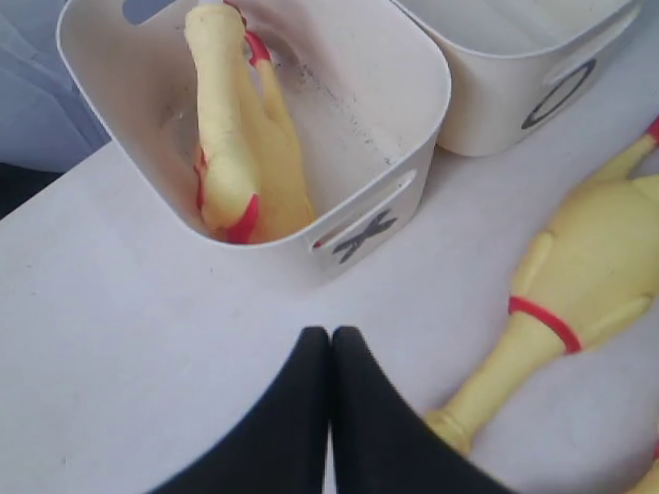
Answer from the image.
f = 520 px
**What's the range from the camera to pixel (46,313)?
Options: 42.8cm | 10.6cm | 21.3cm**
42.8cm

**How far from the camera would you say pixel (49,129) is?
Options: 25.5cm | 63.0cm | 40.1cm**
63.0cm

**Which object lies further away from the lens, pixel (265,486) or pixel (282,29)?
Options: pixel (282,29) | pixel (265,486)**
pixel (282,29)

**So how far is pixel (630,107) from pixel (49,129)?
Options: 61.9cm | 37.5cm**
61.9cm

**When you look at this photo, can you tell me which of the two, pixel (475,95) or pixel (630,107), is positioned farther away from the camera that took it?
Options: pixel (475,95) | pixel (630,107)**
pixel (630,107)

